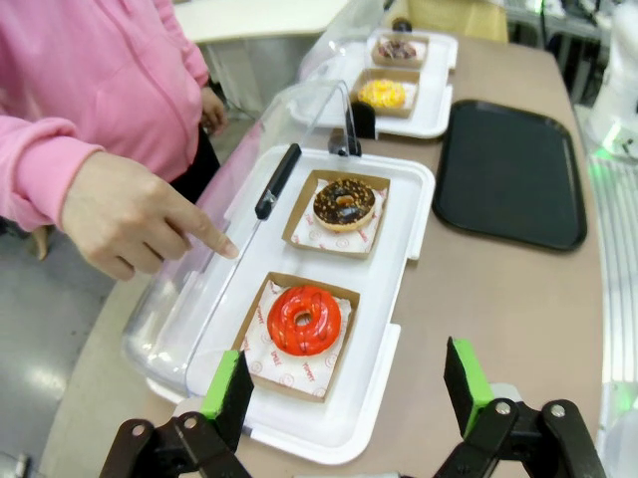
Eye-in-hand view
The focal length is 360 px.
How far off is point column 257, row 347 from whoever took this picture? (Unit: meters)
Approx. 0.450m.
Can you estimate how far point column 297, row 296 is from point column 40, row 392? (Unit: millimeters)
Approx. 1914mm.
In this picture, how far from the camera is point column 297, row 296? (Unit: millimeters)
Approx. 444mm.
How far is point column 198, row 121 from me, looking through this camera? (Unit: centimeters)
Approx. 72.8cm.
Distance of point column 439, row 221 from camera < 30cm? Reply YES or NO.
NO.
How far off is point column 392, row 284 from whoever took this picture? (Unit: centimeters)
Approx. 47.4cm.
